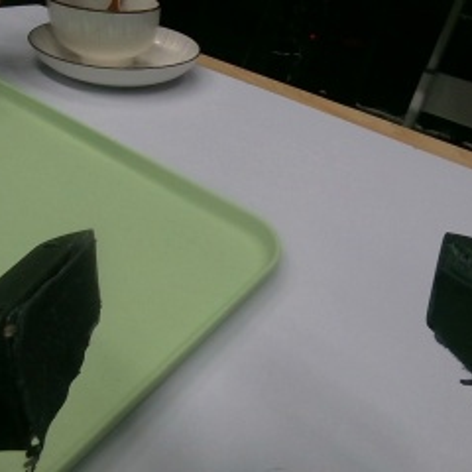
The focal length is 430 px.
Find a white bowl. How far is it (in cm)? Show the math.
Location: (107, 36)
Edges: (54, 32), (154, 32)
Size in pixels = 154 − 54 = 100 px
Real size ≈ 10.0 cm
Depth = focal length × real size ÷ size in pixels = 430 × 10.0 ÷ 100 = 43.0 cm
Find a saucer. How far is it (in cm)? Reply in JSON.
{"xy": [140, 73], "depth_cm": 41.0}
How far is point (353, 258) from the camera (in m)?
0.272
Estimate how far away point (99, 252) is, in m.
0.245
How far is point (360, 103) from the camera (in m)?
1.871
